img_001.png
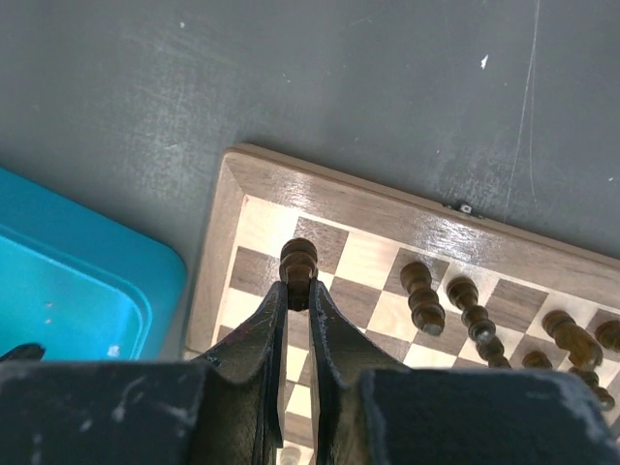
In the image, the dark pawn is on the right.
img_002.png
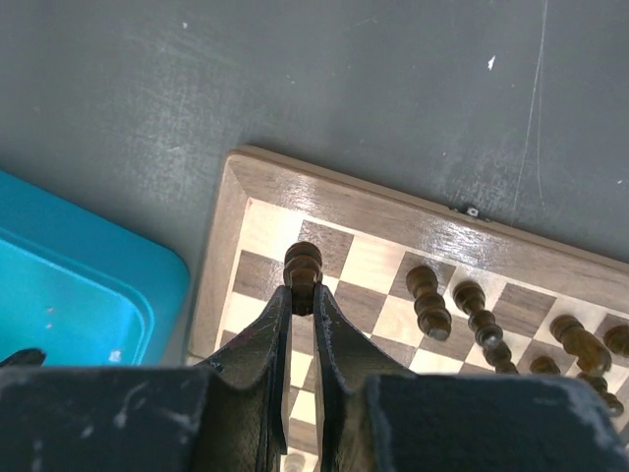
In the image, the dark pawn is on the right.
